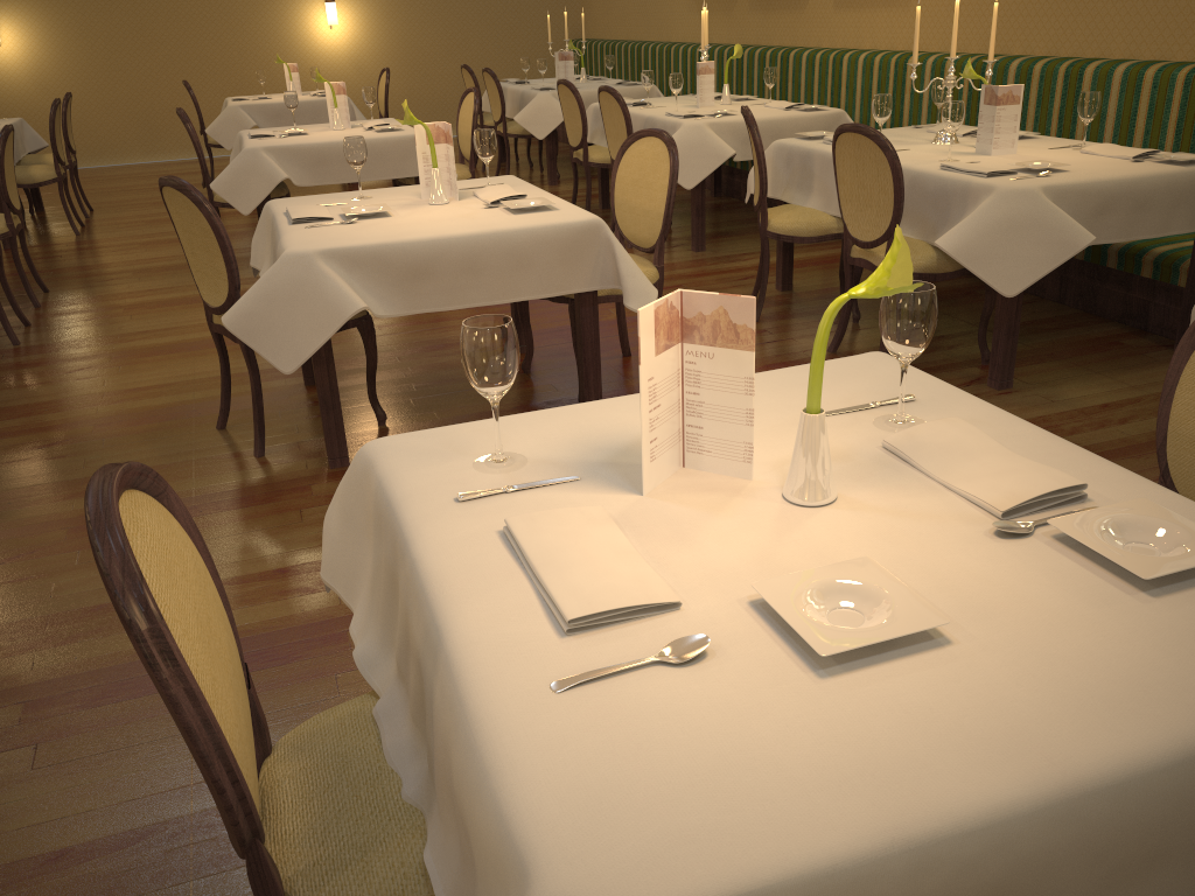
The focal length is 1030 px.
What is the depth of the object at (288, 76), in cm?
935.1
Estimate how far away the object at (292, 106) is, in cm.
659.4
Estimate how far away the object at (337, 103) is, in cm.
649.6
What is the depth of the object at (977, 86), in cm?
443.1
